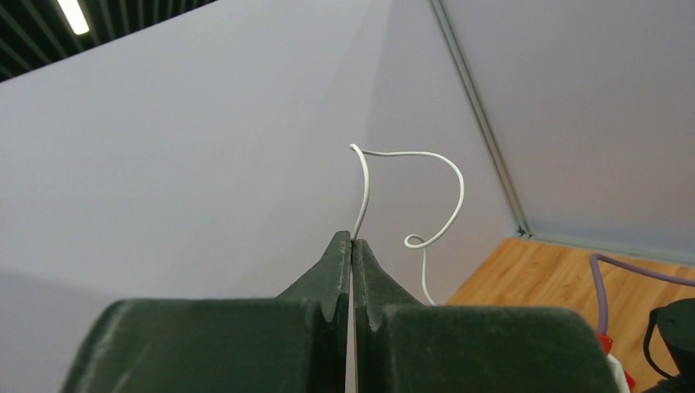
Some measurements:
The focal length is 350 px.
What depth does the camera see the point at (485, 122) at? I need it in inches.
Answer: 41.1 inches.
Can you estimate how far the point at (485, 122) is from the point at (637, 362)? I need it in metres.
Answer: 0.676 metres.
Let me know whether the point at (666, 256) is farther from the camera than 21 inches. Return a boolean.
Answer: True
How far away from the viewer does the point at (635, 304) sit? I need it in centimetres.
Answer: 74.9 centimetres.
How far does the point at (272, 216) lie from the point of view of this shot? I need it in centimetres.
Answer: 75.9 centimetres.
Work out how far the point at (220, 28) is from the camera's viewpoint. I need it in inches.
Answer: 26.8 inches.
